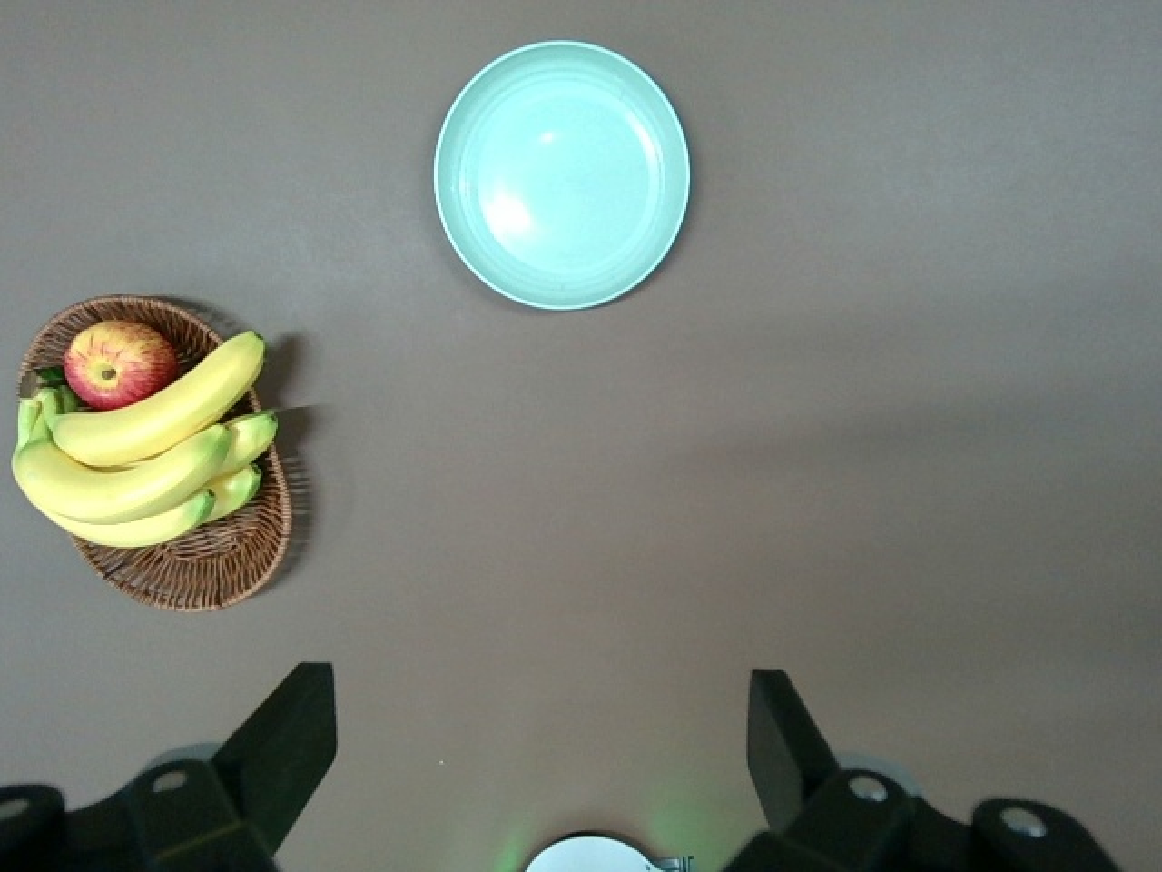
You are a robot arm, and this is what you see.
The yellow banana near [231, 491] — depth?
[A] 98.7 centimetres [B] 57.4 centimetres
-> [B]
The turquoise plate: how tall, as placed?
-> 1.9 centimetres
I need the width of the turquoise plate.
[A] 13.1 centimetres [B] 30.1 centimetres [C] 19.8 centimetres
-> [C]
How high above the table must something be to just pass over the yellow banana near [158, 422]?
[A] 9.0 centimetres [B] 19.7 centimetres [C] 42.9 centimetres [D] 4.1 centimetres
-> [A]
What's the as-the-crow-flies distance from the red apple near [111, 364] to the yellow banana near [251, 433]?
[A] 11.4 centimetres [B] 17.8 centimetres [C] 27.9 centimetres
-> [A]
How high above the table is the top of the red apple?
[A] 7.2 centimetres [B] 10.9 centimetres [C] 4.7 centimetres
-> [A]
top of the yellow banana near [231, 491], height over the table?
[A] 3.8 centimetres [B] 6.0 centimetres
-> [B]
